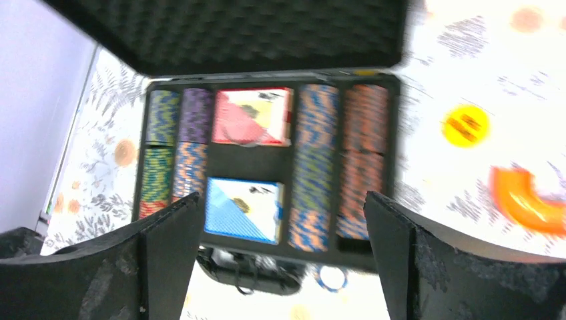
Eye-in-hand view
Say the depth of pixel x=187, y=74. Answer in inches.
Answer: 14.3
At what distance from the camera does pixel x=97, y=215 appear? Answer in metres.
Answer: 0.474
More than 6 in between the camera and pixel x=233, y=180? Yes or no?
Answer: Yes
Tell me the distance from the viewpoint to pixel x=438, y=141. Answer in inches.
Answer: 12.9
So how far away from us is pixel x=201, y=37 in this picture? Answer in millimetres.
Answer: 320
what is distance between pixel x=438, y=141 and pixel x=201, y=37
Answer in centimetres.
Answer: 29.1
